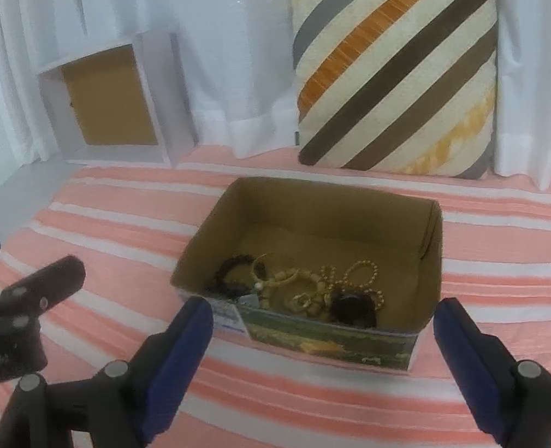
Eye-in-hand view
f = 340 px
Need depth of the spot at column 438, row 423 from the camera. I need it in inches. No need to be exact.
11
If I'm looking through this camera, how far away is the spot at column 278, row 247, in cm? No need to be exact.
49
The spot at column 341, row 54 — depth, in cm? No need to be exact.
52
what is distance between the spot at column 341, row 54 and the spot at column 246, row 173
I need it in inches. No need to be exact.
12
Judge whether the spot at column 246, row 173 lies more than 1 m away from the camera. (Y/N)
N
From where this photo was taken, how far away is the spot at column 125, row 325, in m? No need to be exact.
0.42
